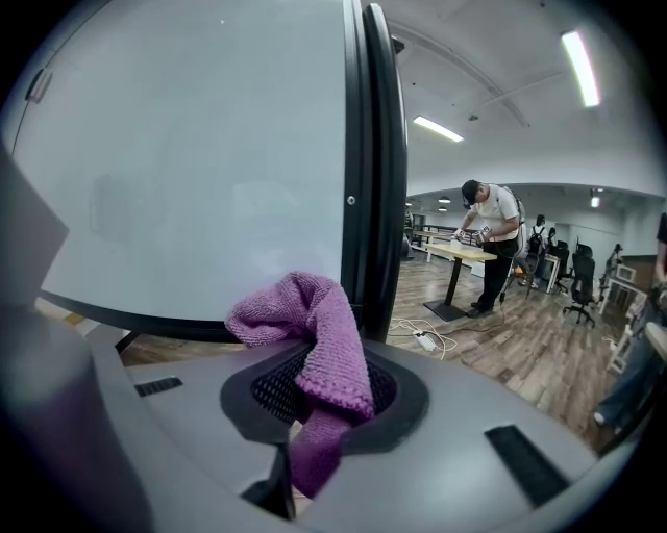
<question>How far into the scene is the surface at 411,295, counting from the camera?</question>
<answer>About 1.78 metres</answer>
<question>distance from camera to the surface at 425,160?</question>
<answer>About 3.38 metres</answer>
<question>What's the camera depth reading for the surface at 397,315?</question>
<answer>About 1.40 metres</answer>
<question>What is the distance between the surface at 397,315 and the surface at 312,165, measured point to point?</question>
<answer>About 1.58 metres</answer>
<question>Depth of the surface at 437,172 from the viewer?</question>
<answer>About 3.38 metres</answer>
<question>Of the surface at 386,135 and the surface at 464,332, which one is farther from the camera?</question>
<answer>The surface at 464,332</answer>
